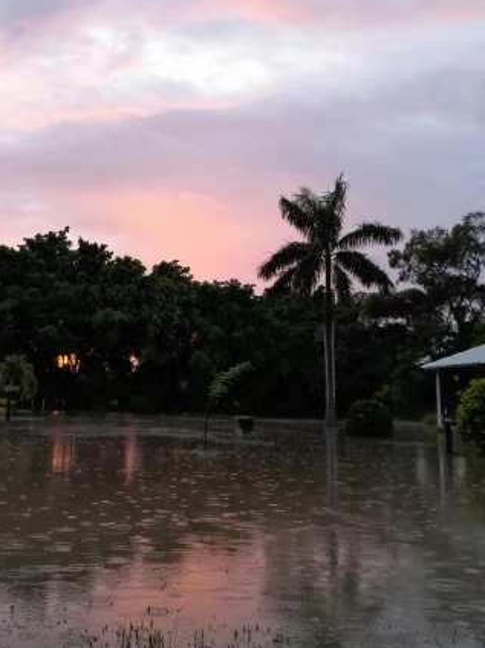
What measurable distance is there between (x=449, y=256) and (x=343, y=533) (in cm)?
4848

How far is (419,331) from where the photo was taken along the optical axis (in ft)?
177

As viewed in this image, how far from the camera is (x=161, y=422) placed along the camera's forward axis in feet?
144

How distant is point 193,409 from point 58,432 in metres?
25.0

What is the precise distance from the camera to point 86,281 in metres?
54.1

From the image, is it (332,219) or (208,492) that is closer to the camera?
(208,492)

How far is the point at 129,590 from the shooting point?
8380 millimetres

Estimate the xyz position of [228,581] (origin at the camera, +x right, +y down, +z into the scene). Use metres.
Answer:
(-0.15, 2.45, 8.87)

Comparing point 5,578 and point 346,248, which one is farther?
point 346,248

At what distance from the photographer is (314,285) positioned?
3994 cm

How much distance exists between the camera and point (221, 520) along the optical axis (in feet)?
41.9

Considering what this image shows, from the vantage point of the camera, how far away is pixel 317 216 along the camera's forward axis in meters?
39.3

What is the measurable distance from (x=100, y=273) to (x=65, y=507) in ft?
138

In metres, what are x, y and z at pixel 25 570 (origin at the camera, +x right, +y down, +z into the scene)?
(-2.17, 2.44, 9.01)

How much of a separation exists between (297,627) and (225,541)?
148 inches

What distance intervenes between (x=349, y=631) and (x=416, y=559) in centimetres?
315

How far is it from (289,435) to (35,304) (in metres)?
22.8

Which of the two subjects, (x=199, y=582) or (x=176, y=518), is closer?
(x=199, y=582)

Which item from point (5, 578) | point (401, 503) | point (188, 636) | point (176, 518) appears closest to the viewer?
point (188, 636)

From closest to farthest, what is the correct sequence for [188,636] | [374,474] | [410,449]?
[188,636]
[374,474]
[410,449]

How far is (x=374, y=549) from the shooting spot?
10.8 meters

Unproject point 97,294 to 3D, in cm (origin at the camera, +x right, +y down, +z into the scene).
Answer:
(-871, -172, 5290)

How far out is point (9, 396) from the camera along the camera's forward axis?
4074 cm
